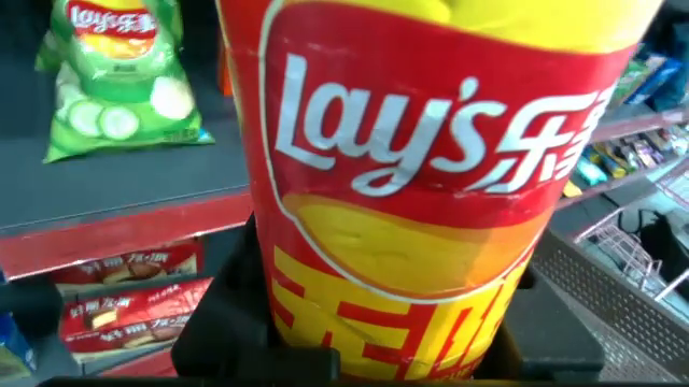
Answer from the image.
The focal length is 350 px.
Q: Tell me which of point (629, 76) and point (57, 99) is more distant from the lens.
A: point (629, 76)
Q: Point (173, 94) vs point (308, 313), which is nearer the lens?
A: point (308, 313)
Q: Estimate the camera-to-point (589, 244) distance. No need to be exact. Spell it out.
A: one hundred eighty-four centimetres
